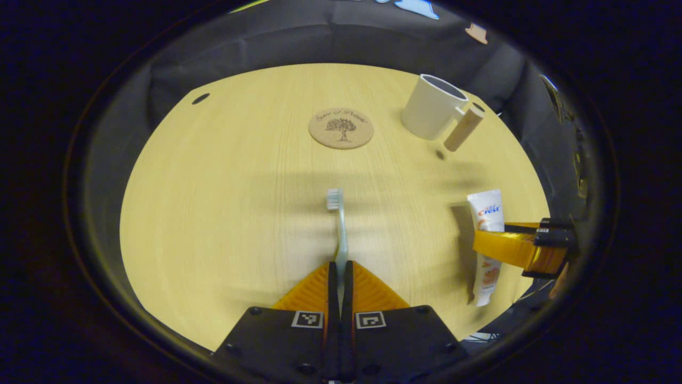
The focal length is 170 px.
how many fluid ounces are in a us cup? 8 fluid ounces
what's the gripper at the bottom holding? a toothbrush
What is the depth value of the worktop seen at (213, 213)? About 15.6 cm.
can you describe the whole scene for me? it's a wide fisheye view of a pale wooden table with dark material around it. a gripper at the bottom has a toothbrush, and a second one with yellow fingers is at a crest toothpaste tube on the right. further back there's a round coaster with a tree design and a white mug with a brown handle.
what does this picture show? a fisheye view of a light wooden table where one gripper holds a toothbrush and another is at a tube of toothpaste, with a mug and a round coaster nearby.
